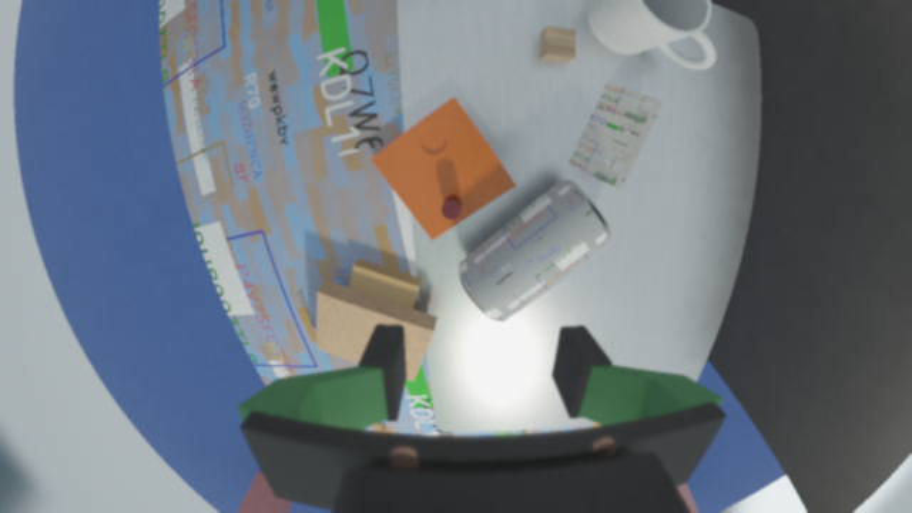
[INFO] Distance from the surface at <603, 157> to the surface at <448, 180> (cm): 13.4
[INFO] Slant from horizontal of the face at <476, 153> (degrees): 0
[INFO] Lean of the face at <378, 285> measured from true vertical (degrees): 90
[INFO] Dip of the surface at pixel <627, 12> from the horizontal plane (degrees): 90
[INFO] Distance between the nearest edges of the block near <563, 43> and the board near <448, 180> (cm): 8.0
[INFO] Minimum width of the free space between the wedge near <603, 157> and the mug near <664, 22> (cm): 3.1
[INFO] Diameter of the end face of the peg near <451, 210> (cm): 1.6
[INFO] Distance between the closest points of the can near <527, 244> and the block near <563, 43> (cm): 10.1
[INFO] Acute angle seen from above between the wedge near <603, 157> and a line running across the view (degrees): 66
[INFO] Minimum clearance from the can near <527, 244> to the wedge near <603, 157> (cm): 1.6
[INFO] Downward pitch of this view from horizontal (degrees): 67
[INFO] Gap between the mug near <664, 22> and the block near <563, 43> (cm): 2.5
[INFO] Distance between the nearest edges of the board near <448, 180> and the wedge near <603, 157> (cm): 5.2
